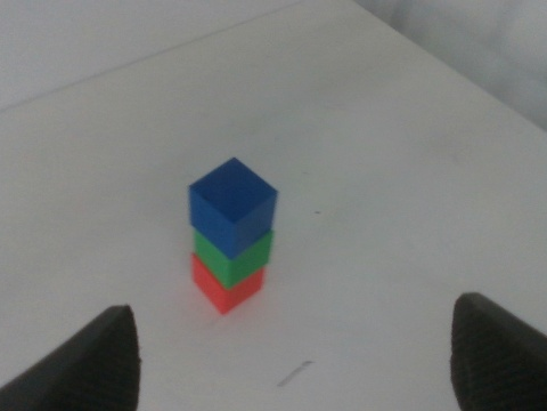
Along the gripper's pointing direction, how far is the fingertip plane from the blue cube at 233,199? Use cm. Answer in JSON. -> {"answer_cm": 27.5}
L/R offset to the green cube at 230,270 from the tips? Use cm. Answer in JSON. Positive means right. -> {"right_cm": -4.8}
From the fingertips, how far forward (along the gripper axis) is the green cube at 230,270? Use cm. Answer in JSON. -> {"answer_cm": 28.7}
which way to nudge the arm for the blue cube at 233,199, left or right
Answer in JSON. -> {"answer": "left"}
